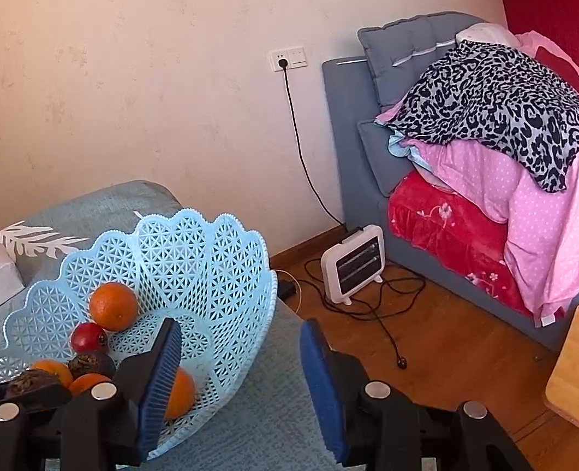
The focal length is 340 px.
<question>When you look at this photo, can you tell me which of the two, the spot at (122, 144) or the spot at (248, 384), is positioned farther away from the camera that took it?</question>
<answer>spot at (122, 144)</answer>
<question>Which of these is closer to the viewer: the spot at (187, 53) or the spot at (83, 76)?</question>
<answer>spot at (83, 76)</answer>
<question>Please report the distance between the lens and the spot at (135, 328). (in mm) A rough figure will do. Digits only.</question>
<answer>235</answer>
<question>Compare the spot at (291, 143) with the spot at (341, 199): which one is closer to the camera?</question>
<answer>spot at (291, 143)</answer>
